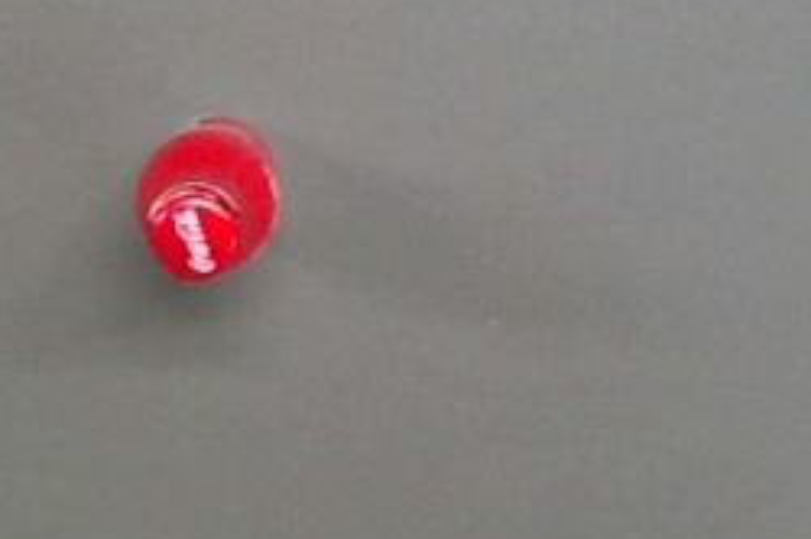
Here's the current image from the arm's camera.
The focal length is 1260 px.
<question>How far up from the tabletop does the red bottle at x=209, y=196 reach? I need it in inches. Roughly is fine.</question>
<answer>~6 inches</answer>
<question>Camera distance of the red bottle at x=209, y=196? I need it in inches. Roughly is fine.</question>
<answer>~16 inches</answer>
